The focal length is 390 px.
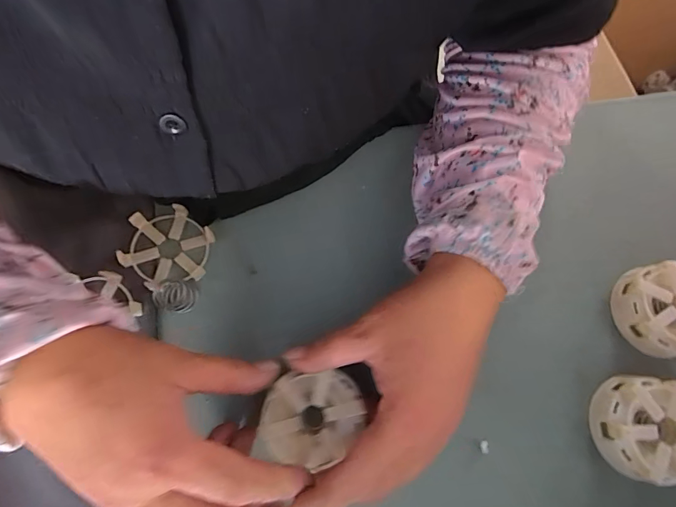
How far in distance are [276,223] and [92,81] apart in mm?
158

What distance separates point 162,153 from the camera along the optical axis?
0.682 ft

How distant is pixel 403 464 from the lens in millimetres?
218

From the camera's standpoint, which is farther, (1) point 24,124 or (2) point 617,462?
(2) point 617,462

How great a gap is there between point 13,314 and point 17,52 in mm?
113

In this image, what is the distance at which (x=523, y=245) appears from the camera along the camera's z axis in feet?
0.732

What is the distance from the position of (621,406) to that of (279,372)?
0.231 meters

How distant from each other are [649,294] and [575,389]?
8.8 centimetres

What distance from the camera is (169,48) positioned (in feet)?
0.560

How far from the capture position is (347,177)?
32.6 cm

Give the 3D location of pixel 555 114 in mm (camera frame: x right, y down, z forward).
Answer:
(149, -95, 257)

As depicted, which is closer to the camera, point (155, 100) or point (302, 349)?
point (155, 100)

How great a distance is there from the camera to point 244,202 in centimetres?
29.5

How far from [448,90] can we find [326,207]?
0.131 metres

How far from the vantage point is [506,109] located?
0.254 meters

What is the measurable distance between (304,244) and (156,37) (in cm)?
17.5

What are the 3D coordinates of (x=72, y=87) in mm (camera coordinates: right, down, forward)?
(-118, -75, 183)

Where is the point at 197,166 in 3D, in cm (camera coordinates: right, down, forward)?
(-7.6, -4.7, 21.8)

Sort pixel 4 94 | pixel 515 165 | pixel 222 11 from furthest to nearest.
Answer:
pixel 515 165 > pixel 4 94 > pixel 222 11

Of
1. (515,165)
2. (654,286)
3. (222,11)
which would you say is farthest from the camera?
(654,286)

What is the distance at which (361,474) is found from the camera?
0.206 meters

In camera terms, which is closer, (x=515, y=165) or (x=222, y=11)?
(x=222, y=11)

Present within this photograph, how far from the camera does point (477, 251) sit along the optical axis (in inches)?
8.80
